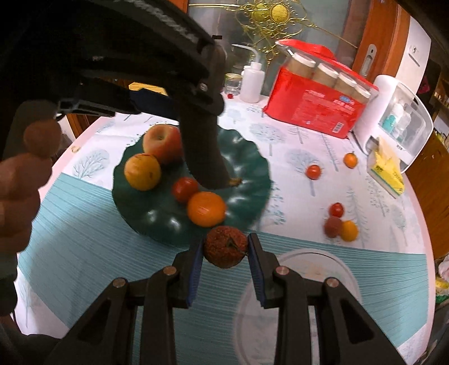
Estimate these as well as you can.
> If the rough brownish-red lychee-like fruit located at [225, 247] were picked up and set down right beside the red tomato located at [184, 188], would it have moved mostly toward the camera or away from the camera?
away from the camera
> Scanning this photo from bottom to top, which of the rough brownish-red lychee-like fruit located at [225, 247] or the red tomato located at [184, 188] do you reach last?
the red tomato
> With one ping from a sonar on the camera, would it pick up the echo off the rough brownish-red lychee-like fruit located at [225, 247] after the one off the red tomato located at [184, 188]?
no
